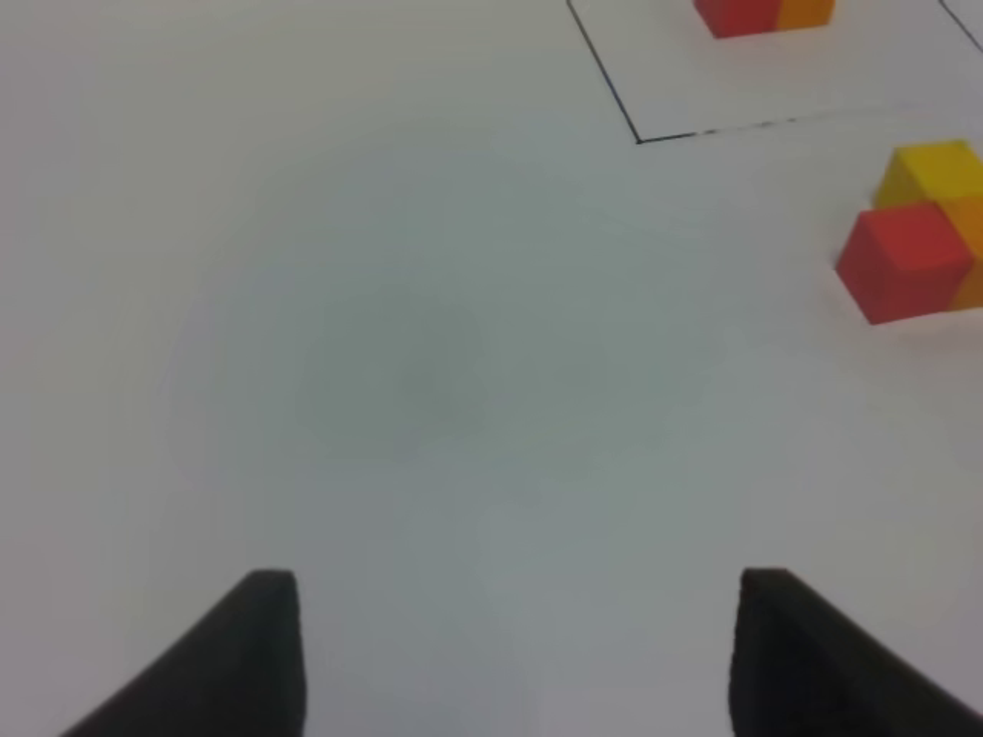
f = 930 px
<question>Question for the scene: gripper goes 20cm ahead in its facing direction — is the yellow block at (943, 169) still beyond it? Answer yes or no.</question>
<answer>yes</answer>
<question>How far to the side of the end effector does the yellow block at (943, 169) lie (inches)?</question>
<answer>right 8.7in</answer>
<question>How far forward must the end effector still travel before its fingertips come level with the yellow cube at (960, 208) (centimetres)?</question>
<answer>34.5cm</answer>
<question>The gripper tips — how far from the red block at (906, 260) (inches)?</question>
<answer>14.7in</answer>
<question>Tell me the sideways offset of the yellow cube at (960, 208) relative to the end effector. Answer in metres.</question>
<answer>right 0.221m</answer>
